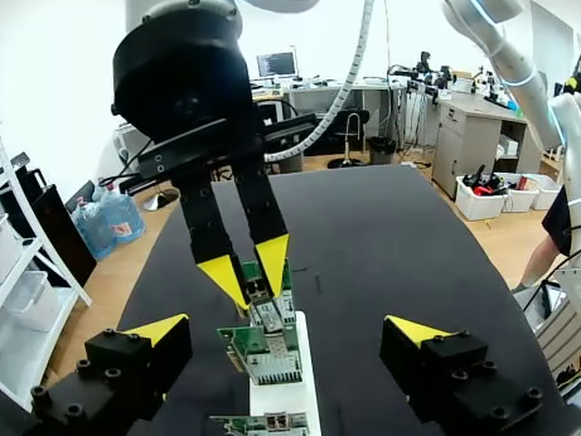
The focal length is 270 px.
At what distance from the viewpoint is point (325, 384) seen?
0.921 ft

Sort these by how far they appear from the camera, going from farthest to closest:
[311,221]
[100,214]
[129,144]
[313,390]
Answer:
1. [129,144]
2. [100,214]
3. [311,221]
4. [313,390]

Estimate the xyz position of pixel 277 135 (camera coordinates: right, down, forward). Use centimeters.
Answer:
(-0.8, -5.2, 16.2)

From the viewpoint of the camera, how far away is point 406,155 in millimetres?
2577

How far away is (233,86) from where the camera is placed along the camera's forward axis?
0.397 ft

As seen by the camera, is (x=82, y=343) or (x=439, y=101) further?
(x=439, y=101)

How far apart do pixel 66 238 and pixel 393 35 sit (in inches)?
141.68

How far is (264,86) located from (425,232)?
2557mm

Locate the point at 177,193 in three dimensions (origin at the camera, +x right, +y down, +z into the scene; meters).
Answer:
(-1.089, -0.240, 2.384)

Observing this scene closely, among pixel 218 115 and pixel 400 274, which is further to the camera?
pixel 400 274

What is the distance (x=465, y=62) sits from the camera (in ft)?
7.52

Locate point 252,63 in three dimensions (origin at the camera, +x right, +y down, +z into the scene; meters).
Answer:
(-0.412, -1.725, 2.583)

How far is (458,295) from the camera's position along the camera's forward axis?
356 millimetres

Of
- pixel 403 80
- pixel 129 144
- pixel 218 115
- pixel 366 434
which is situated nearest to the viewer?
pixel 218 115

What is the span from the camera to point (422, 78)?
6.390ft

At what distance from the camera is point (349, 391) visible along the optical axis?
269 mm

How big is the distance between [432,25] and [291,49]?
1.73m

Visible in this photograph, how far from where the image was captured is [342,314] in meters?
0.37

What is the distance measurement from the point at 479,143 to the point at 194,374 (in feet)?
7.05

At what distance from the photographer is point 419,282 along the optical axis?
1.287ft

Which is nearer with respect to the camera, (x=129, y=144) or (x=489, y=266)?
(x=489, y=266)

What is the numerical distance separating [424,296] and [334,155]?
8.216ft

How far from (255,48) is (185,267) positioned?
281.9 centimetres
